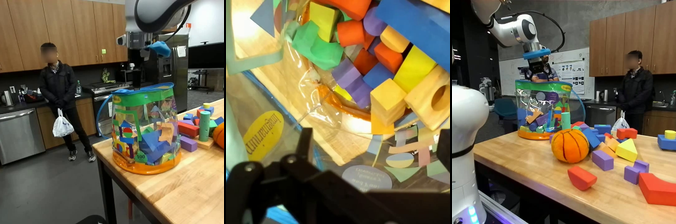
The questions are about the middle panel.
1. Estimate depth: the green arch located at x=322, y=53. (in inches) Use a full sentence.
The distance from the camera to the green arch located at x=322, y=53 is 14.7 in.
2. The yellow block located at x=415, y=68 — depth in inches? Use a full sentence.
The estimated depth of the yellow block located at x=415, y=68 from the camera is 12.0 in.
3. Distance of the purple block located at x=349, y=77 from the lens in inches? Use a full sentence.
The purple block located at x=349, y=77 sits 13.9 in from the camera.
